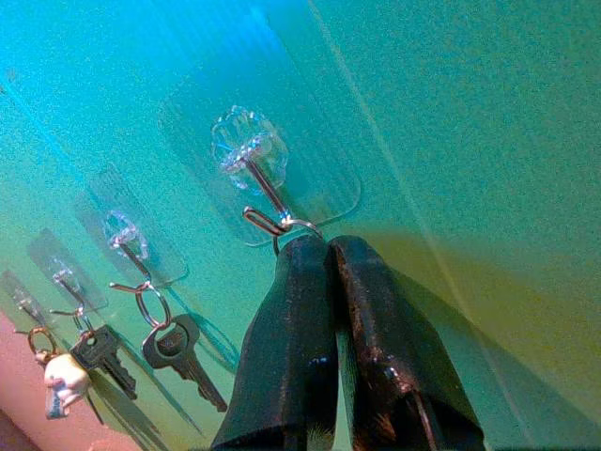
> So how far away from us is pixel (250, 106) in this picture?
0.103 m or so.
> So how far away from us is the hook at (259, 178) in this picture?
0.112 m from the camera.
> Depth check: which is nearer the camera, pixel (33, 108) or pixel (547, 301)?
Pixel (547, 301) sits closer.
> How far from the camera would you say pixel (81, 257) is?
0.204 m, roughly.
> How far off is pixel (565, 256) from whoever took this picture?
Approximately 0.086 m.
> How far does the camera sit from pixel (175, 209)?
About 0.142 m.
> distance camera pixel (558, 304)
It's roughly 0.093 m from the lens.
